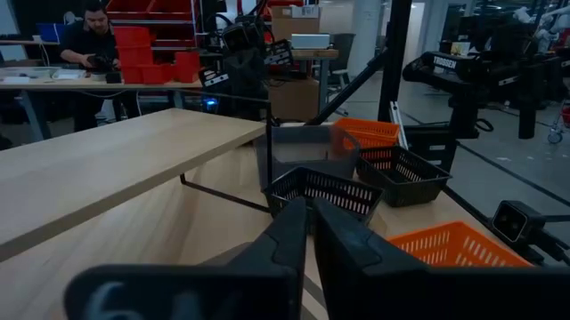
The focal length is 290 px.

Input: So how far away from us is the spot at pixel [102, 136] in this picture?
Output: ~36 cm.
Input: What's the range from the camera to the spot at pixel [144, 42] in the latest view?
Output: ~201 cm.
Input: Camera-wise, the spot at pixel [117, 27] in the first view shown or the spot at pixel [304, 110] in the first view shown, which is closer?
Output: The spot at pixel [117, 27] in the first view shown.
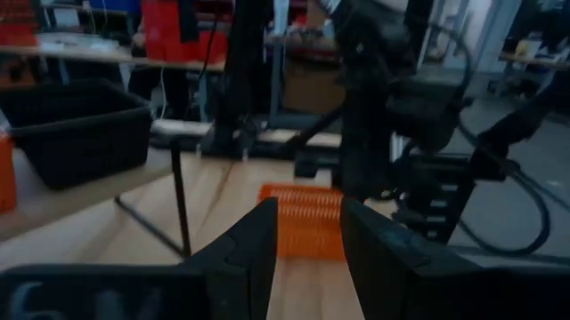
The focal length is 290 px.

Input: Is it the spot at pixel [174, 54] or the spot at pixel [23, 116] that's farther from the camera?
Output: The spot at pixel [174, 54].
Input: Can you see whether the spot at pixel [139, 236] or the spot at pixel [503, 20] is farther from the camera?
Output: The spot at pixel [503, 20].
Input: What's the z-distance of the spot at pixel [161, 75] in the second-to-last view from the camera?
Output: ~208 cm.
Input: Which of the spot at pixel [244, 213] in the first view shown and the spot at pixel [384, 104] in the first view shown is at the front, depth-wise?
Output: The spot at pixel [244, 213] in the first view shown.
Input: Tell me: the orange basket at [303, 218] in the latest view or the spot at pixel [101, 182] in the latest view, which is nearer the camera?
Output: The spot at pixel [101, 182] in the latest view.
